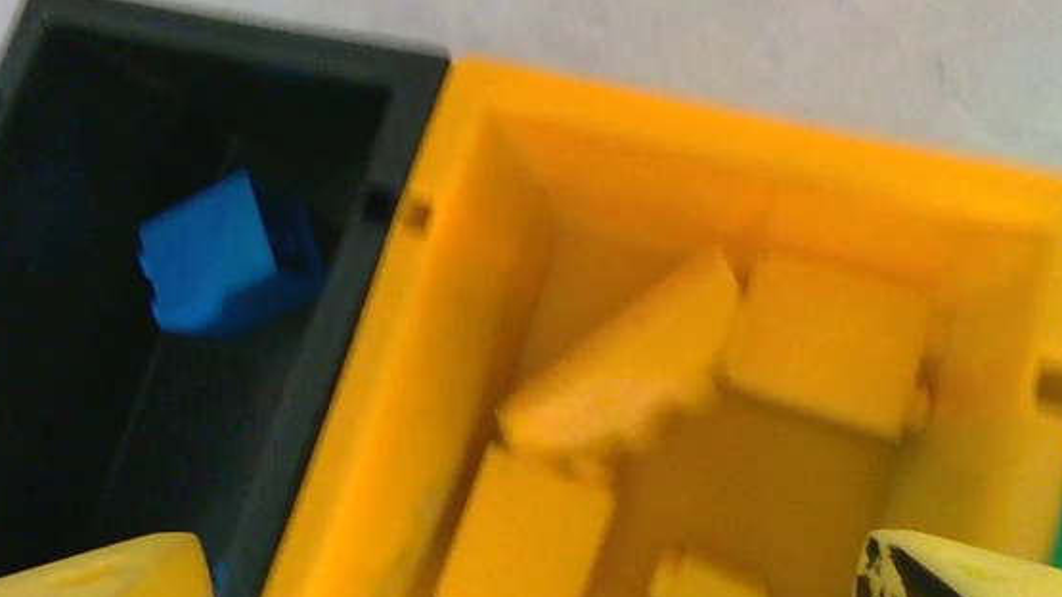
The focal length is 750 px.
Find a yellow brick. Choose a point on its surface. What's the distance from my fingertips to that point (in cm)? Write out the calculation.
Where the fingertips would meet: pixel (531, 573), depth: about 9.3 cm
Yellow brick: pixel (525, 546), depth: about 17.3 cm
Ahead = object depth - fingertip depth = 17.3 - 9.3 = 8.0 cm
Right of the fingertips: about 0.0 cm
Down from the fingertips: about 2.4 cm
Straight-line distance = sqrt(ahead^2 + right^2 + down^2) = sqrt(8.0^2 + 0.0^2 + 2.4^2) = 8.4 cm
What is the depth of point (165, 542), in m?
0.085
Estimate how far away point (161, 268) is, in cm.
21.6
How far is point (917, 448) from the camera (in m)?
0.160
